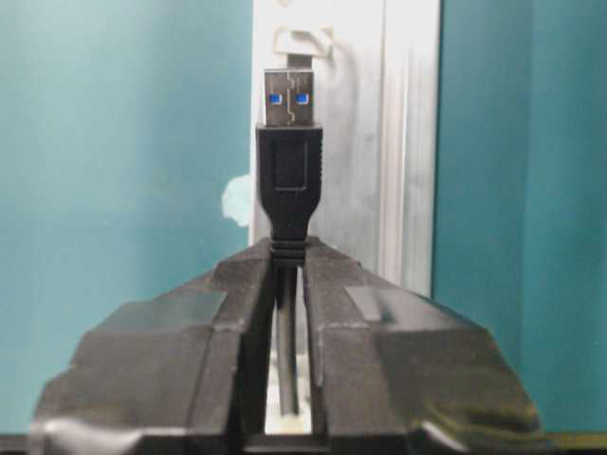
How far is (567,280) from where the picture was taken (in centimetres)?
23.5

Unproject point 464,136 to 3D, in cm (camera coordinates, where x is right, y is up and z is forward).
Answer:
(6.1, 3.7, 23.0)

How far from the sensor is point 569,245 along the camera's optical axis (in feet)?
0.769

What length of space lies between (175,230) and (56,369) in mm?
67

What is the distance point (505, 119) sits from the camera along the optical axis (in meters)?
0.230

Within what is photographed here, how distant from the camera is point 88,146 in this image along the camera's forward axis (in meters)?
0.223

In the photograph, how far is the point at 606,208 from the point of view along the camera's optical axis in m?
0.234

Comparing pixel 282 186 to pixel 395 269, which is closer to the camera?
pixel 282 186

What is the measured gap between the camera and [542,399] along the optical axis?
236mm

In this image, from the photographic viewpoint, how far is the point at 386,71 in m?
0.222

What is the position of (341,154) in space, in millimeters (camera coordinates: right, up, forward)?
(15, 29, 224)

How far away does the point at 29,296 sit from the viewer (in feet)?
0.737

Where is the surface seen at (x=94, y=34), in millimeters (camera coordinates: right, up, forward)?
(-74, 72, 221)

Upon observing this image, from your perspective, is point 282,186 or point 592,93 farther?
point 592,93

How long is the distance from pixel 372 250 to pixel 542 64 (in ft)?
0.310

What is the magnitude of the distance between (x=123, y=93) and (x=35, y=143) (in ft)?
0.120

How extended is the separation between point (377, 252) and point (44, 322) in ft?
0.408

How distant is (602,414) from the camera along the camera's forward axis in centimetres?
23.8

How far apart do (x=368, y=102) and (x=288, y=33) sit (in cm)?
3.7

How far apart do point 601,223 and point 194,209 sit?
154 millimetres

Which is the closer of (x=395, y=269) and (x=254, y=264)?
(x=254, y=264)
